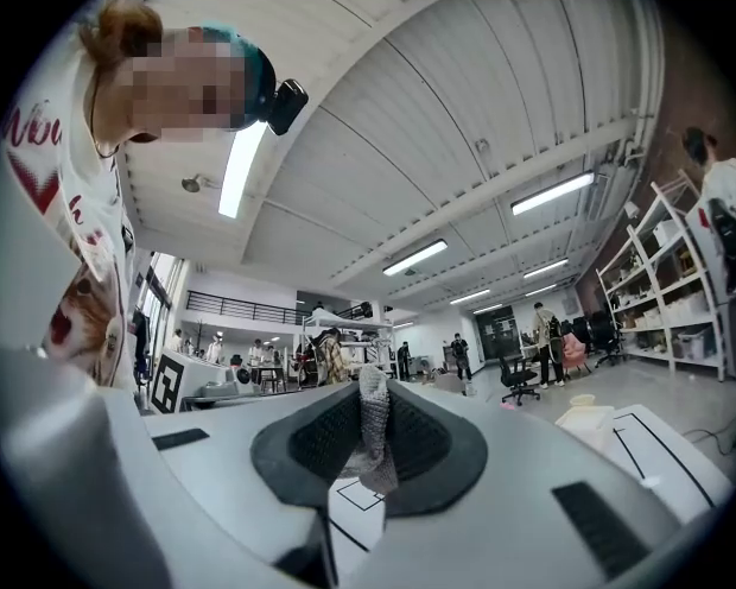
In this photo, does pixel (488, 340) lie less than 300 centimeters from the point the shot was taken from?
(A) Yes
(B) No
B
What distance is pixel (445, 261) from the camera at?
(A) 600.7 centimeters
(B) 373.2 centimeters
B
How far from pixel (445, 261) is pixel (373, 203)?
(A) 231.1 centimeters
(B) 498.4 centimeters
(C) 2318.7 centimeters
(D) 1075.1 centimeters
A
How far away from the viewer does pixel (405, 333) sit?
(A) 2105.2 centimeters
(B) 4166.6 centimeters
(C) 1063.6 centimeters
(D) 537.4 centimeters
D
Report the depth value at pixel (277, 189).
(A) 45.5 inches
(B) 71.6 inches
B
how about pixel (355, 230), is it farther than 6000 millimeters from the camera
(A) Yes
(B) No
B
